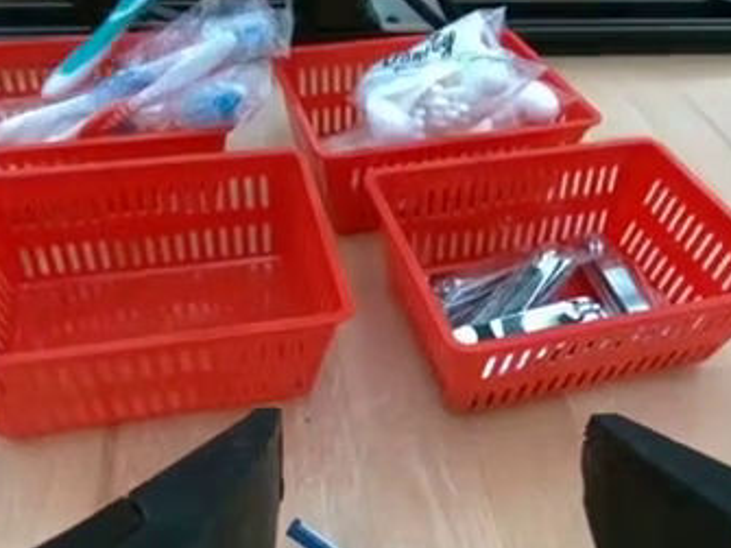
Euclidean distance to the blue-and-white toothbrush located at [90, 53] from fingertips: 0.34 m.
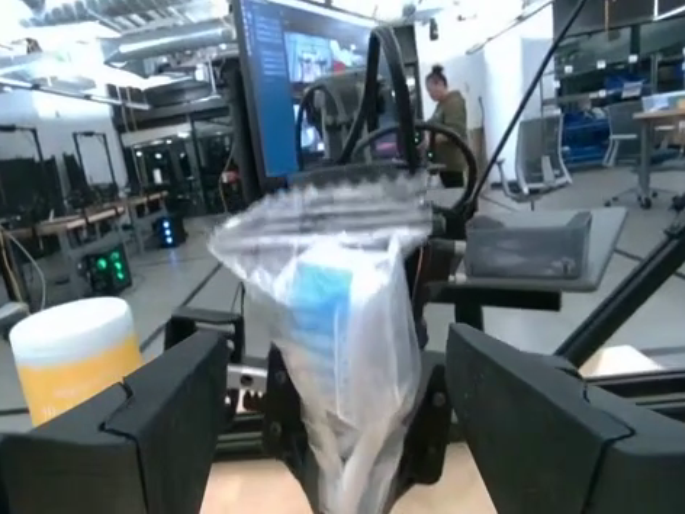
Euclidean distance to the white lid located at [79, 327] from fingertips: 0.36 m.
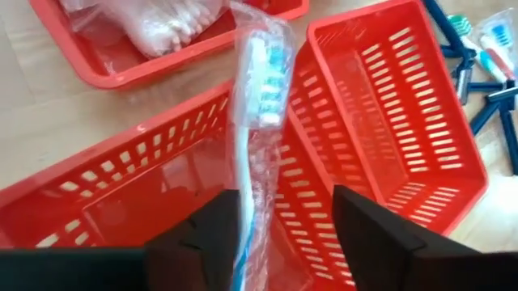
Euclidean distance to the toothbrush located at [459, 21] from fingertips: 0.33 m.
